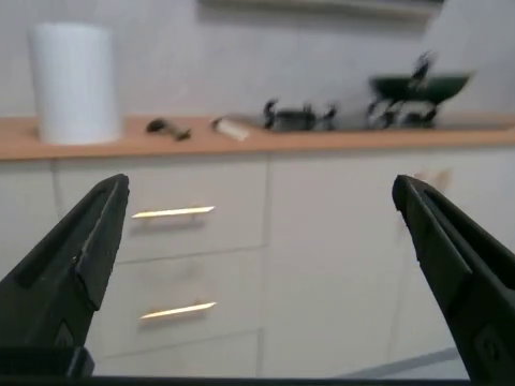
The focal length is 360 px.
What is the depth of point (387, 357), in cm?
102.9
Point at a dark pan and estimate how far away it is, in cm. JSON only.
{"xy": [420, 83], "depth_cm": 85.1}
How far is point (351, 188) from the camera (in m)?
0.79
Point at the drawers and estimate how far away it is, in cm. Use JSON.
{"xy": [168, 212], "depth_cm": 66.5}
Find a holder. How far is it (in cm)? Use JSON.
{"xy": [76, 83], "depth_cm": 57.7}
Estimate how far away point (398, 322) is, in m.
0.99
